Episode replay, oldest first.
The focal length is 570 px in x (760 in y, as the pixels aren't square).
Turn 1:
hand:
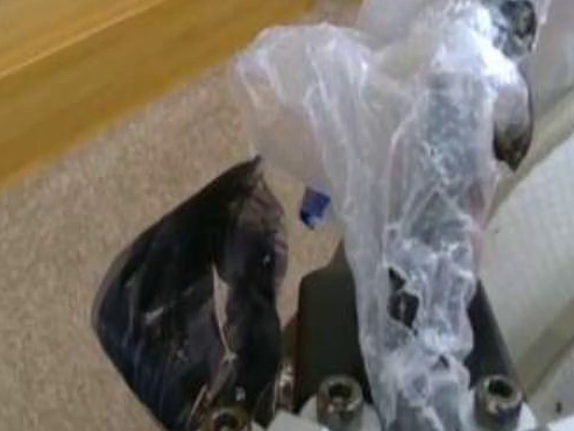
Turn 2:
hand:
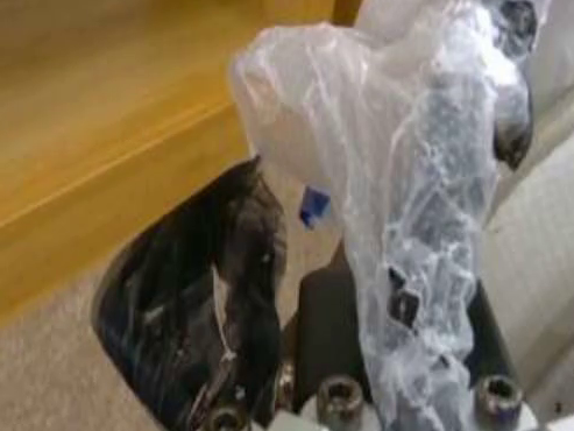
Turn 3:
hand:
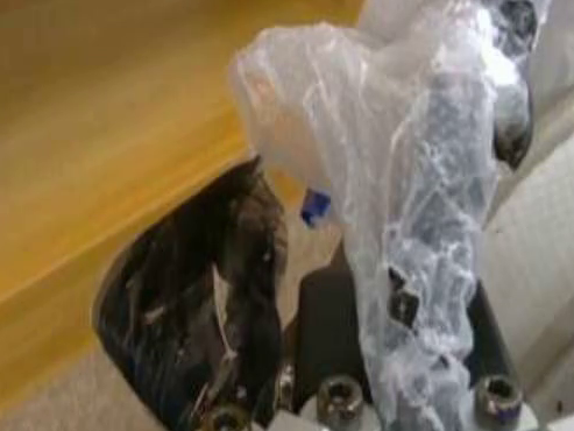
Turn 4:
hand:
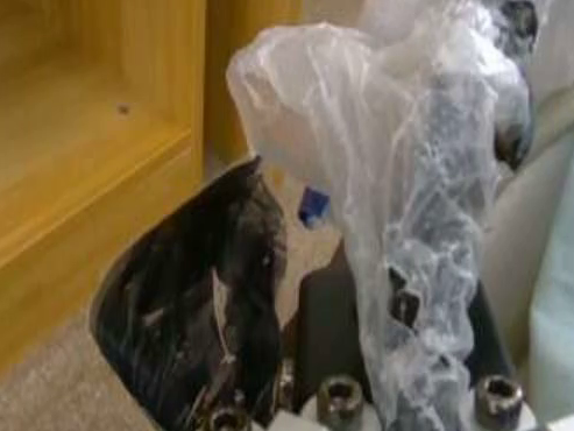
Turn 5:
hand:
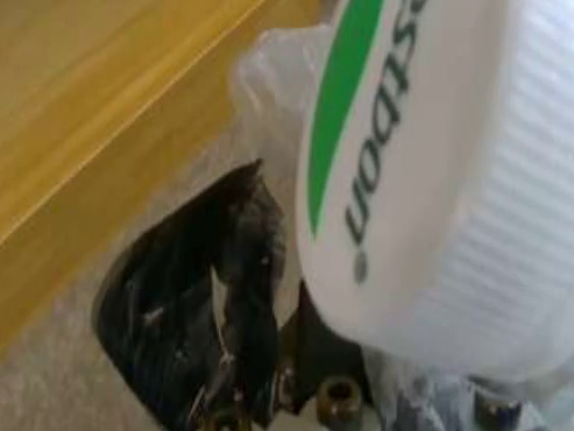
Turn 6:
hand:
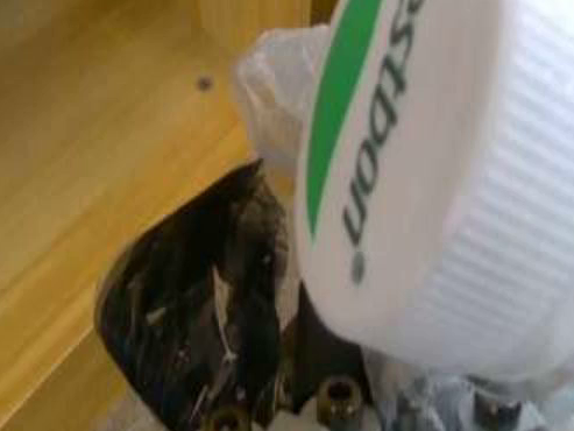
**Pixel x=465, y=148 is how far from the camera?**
78 millimeters.

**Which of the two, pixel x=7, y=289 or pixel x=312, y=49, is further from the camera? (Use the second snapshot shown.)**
Pixel x=7, y=289.

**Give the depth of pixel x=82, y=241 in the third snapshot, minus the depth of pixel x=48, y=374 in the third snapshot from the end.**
-79 millimeters.

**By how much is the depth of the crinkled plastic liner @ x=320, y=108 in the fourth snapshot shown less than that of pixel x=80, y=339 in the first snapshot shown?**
359 millimeters.

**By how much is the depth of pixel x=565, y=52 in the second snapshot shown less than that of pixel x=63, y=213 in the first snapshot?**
414 millimeters.

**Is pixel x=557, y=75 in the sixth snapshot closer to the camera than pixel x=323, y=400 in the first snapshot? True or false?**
True.

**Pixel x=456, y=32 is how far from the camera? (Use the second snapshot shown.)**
101 millimeters.

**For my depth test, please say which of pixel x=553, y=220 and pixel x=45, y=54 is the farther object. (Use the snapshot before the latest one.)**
Pixel x=45, y=54.

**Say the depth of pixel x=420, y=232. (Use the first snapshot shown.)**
98 millimeters.

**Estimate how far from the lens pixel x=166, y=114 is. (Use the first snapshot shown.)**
654 millimeters.

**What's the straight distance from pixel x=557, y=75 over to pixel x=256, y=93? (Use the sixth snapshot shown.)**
86 millimeters.

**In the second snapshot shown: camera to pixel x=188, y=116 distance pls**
655 millimeters.

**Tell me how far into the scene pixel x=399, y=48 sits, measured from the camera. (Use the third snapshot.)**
118 millimeters.

